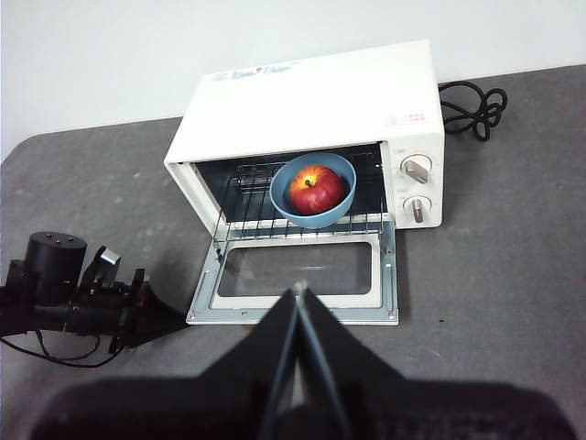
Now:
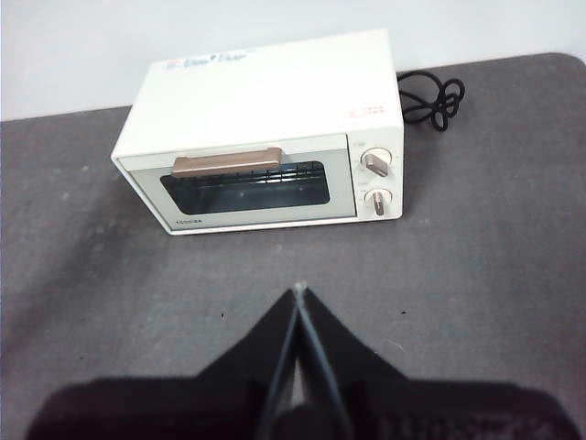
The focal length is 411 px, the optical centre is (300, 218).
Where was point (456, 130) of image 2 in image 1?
[498, 140]
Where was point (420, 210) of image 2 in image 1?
[460, 219]
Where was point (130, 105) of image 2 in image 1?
[181, 116]
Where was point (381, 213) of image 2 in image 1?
[420, 220]
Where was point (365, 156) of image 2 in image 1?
[405, 162]
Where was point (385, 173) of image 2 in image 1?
[425, 180]
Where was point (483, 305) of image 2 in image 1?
[525, 316]
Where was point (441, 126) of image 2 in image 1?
[483, 137]
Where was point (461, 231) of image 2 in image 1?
[502, 241]
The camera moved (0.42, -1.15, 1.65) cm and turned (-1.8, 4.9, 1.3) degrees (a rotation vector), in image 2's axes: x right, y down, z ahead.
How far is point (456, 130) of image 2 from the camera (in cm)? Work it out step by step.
Match in image 1: (498, 140)
Lens distortion: small
Corrected for the turn = (498, 140) rotated by (1.8, -4.9, -1.3) degrees = (456, 126)
Disparity in y = 126 − 130 = -4 px, too small to triangulate
Depth by eye ≈ 71.9 cm
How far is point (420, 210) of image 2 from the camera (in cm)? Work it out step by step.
Match in image 1: (460, 219)
Lens distortion: small
Corrected for the turn = (460, 219) rotated by (1.8, -4.9, -1.3) degrees = (421, 203)
Disparity in y = 203 − 210 = -7 px, too small to triangulate
Depth by eye ≈ 63.2 cm
